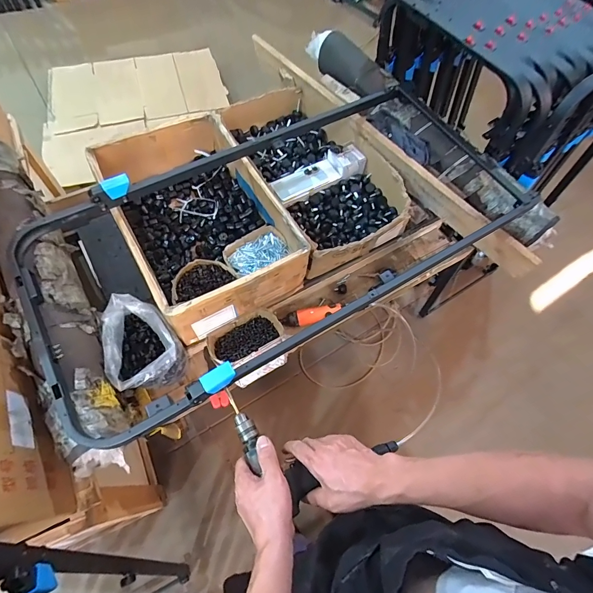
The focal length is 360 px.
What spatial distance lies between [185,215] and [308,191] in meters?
0.351

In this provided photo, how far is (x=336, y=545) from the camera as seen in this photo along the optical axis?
574 mm

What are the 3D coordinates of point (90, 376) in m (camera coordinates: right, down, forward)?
(-0.367, 0.143, 0.635)

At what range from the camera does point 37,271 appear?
2.259 ft

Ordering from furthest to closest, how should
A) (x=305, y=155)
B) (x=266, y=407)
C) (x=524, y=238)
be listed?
(x=266, y=407) > (x=305, y=155) > (x=524, y=238)

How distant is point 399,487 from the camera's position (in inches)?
18.61

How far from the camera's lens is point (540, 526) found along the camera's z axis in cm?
40.7

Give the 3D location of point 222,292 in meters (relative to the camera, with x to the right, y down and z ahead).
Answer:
(-0.154, -0.009, 0.742)

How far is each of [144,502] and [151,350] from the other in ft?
1.741

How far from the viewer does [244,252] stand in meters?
0.904

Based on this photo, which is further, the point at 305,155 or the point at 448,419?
the point at 448,419

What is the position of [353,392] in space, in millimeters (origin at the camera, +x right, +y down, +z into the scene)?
(239, 402, 1490)

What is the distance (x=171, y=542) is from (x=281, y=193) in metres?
1.212

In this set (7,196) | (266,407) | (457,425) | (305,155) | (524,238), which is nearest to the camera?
(7,196)

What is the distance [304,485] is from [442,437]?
1383 millimetres

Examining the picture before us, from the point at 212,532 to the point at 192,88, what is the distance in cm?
234.7

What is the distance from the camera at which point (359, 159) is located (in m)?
1.024

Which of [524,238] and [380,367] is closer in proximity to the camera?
[524,238]

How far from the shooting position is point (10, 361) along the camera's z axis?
25.91 inches

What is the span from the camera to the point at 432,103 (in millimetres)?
1398

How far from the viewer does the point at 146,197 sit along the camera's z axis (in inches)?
38.62

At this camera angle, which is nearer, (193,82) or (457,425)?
(457,425)

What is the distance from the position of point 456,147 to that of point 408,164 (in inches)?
5.32
